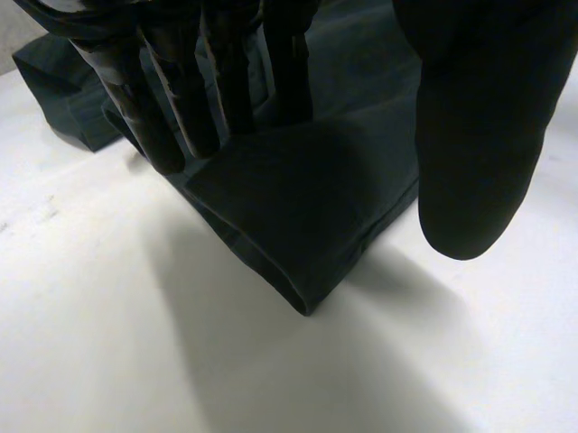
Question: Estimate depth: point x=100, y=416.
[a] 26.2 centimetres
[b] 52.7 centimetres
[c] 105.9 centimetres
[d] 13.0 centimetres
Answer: [d] 13.0 centimetres

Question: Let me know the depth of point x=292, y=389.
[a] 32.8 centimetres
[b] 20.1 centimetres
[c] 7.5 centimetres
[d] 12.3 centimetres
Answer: [d] 12.3 centimetres

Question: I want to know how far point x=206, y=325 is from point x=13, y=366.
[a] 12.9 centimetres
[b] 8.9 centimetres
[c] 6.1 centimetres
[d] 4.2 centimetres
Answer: [b] 8.9 centimetres

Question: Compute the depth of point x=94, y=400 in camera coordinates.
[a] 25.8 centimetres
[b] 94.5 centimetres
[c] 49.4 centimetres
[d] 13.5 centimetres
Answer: [d] 13.5 centimetres

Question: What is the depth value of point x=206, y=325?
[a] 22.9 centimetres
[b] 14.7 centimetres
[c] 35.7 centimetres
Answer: [b] 14.7 centimetres

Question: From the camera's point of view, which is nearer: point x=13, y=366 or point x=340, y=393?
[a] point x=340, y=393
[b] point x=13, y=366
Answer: [a] point x=340, y=393

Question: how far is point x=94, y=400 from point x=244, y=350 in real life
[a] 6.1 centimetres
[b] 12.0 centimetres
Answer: [a] 6.1 centimetres

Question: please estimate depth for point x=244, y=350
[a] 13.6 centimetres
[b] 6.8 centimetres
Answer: [a] 13.6 centimetres

